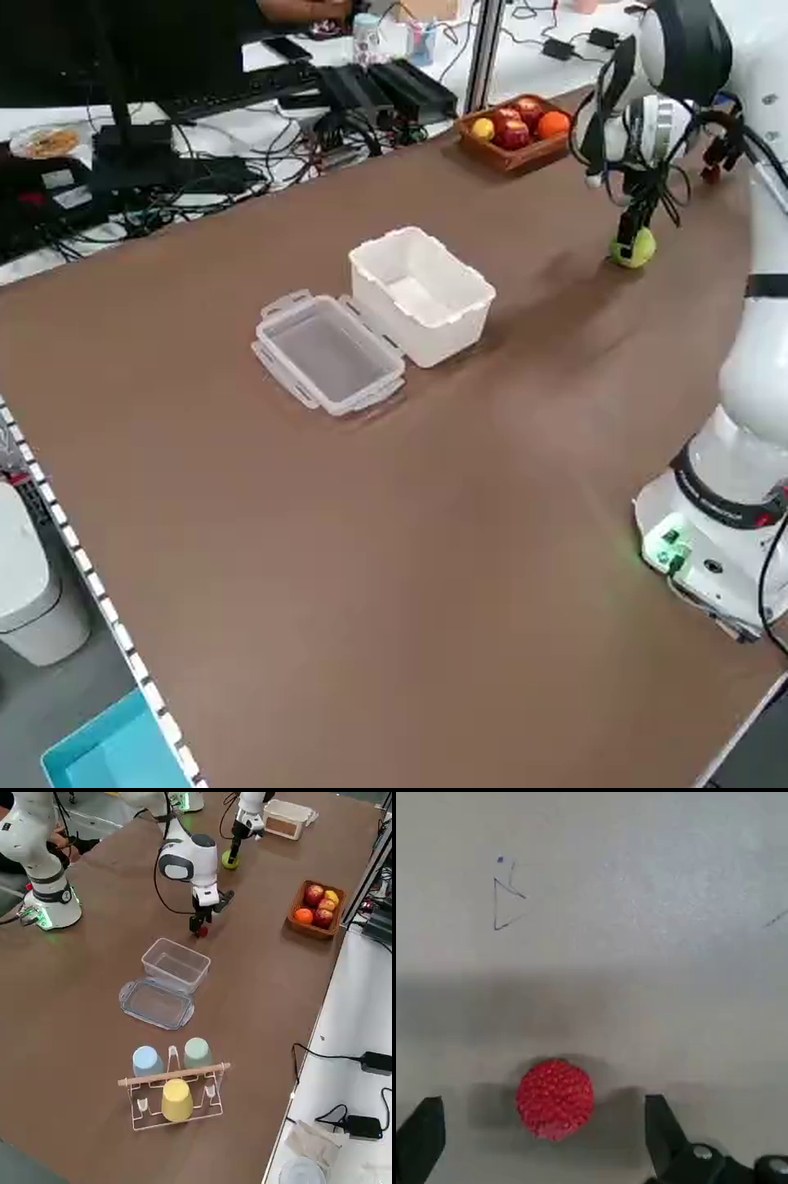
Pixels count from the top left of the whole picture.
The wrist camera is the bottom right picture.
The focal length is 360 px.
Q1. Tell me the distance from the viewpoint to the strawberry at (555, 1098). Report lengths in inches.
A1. 6

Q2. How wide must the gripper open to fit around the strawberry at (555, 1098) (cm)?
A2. 3

